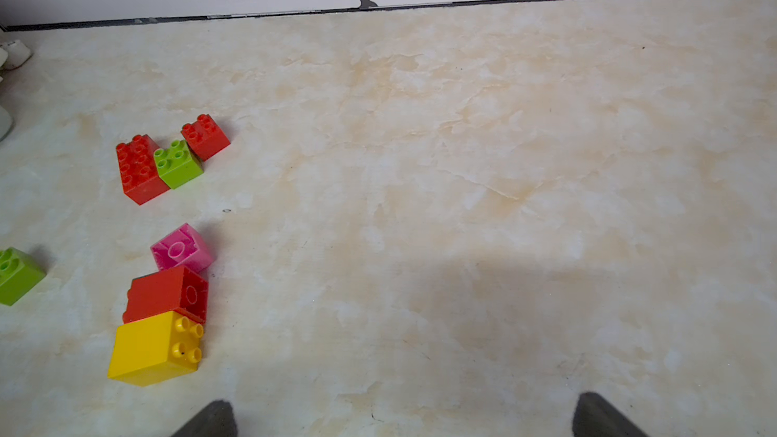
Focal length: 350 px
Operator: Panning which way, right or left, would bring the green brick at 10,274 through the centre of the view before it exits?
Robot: left
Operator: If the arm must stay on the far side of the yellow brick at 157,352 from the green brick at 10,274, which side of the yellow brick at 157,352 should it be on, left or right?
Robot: right
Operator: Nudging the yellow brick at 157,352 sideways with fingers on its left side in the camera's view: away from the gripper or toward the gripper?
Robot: toward the gripper
